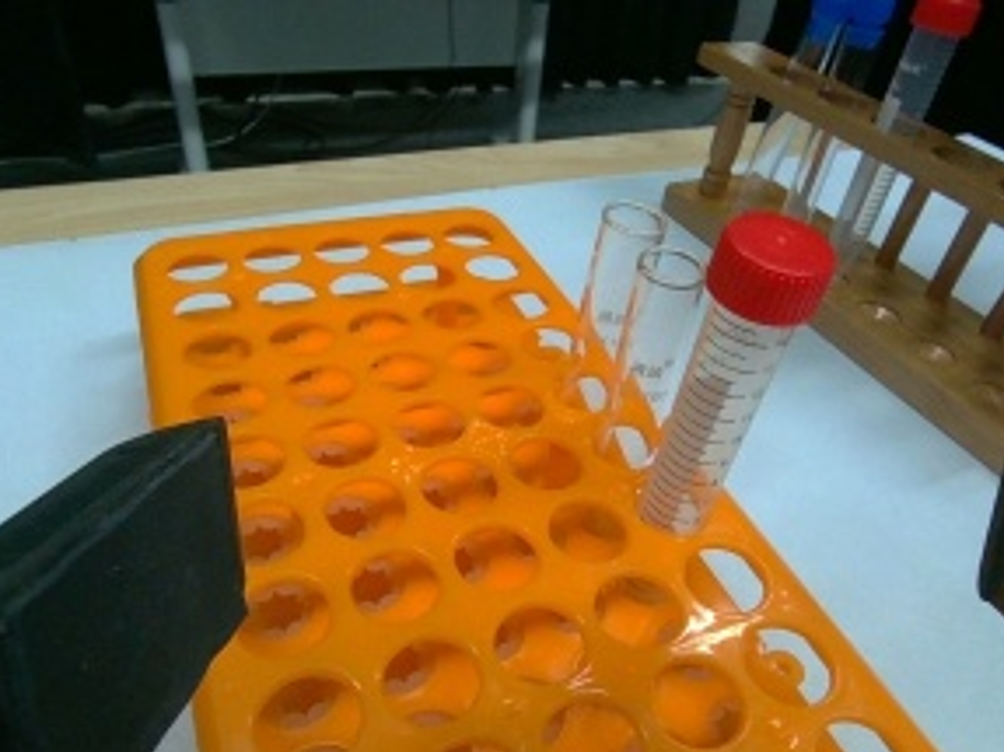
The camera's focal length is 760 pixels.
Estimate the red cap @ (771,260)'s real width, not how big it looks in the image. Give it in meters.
Around 0.020 m

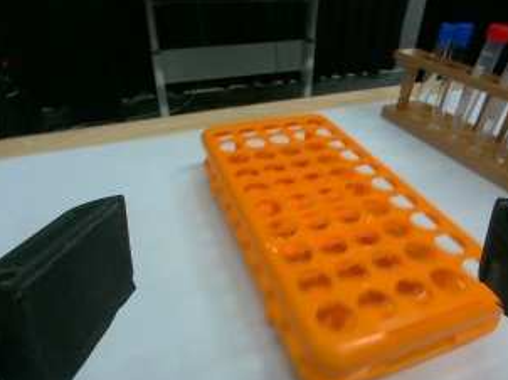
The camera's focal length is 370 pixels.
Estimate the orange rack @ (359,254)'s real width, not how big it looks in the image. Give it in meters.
Around 0.127 m

